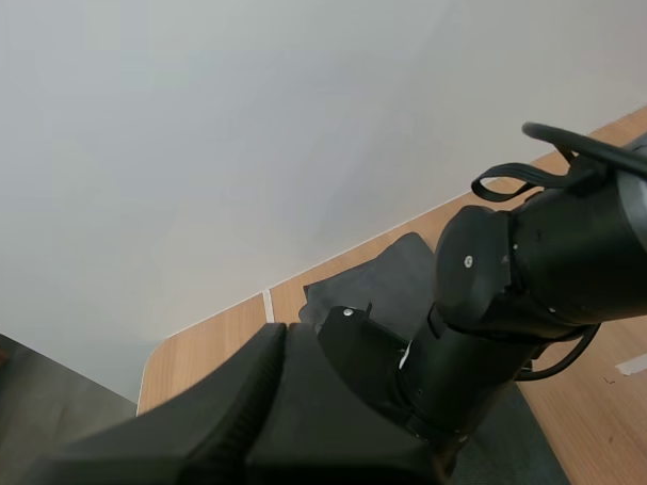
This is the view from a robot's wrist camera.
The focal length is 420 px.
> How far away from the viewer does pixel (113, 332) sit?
62.9 cm
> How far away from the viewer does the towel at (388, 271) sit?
55.4 cm
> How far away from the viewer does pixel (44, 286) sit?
54.5 cm
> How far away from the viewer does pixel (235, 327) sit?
61.0 cm
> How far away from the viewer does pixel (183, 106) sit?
42.8 cm
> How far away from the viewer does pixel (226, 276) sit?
60.3 cm
